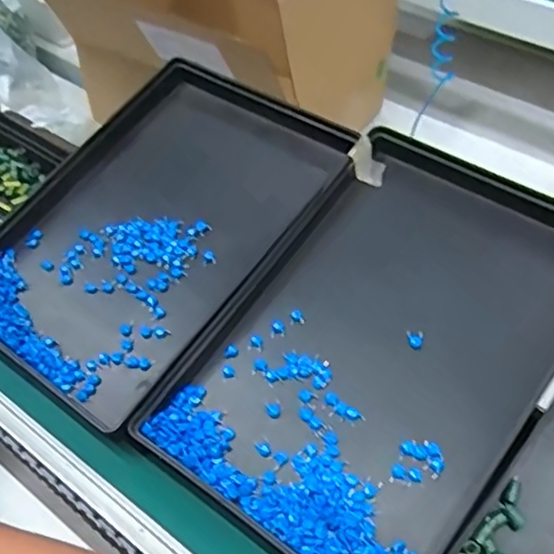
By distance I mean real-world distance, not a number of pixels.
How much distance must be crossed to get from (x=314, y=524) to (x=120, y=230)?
0.27 metres

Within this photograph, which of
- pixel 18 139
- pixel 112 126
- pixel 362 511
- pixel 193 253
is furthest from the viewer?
pixel 18 139

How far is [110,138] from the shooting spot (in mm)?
532

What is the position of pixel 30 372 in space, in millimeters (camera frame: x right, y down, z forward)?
(-171, 66, 424)

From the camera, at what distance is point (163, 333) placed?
1.434 ft

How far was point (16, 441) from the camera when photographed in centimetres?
41.3

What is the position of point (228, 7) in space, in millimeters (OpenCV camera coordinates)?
(-71, -378, 935)

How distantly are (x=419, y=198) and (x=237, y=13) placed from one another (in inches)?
22.17

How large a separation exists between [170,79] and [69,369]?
27.4 cm

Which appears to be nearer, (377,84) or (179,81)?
(179,81)

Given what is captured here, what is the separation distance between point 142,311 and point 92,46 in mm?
517

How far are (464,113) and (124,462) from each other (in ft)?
2.12

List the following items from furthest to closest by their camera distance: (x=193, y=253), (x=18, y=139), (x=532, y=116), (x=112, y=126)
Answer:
(x=532, y=116)
(x=18, y=139)
(x=112, y=126)
(x=193, y=253)

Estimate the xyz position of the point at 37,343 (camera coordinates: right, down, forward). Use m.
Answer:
(-0.173, 0.048, 0.443)

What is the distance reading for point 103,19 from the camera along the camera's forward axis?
81.7 cm

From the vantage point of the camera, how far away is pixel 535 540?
0.35 metres

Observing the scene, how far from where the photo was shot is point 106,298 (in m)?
0.46

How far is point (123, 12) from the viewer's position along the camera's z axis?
839mm

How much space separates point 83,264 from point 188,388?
14.0cm

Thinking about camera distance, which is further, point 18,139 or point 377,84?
point 377,84

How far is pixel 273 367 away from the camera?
0.41 meters

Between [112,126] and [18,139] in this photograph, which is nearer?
[112,126]

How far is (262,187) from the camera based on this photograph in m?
0.52
